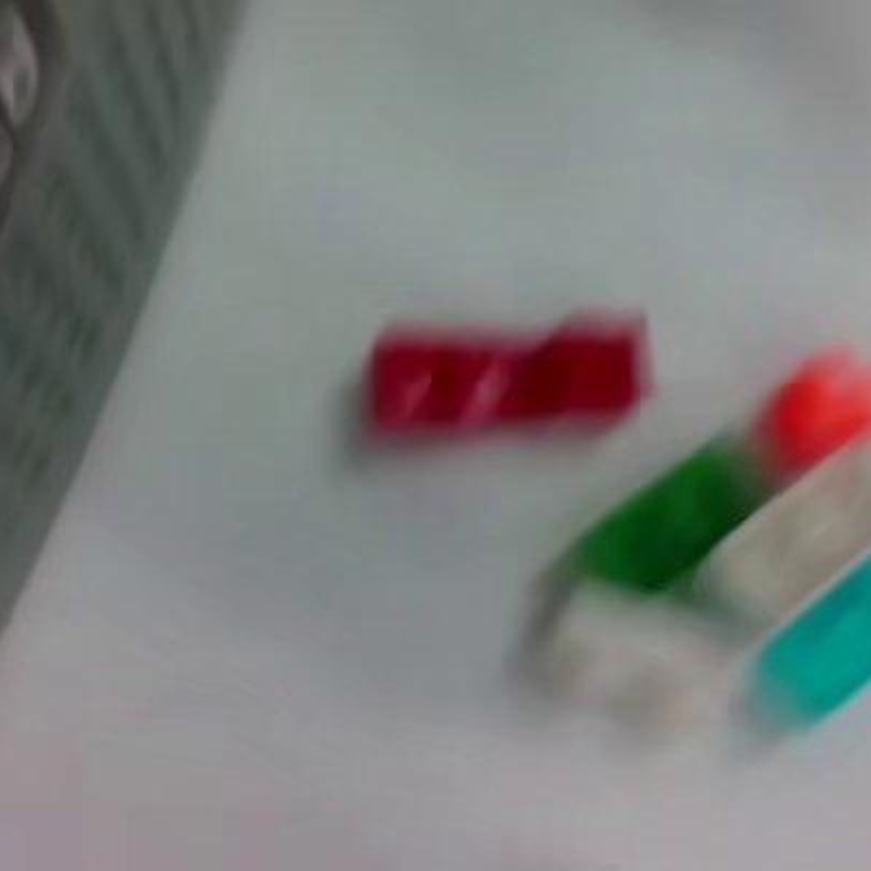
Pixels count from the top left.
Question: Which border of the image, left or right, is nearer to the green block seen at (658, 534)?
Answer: right

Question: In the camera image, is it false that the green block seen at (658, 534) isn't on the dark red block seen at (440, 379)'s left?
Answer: no

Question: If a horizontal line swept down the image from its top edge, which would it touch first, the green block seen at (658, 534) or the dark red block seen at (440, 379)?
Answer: the dark red block

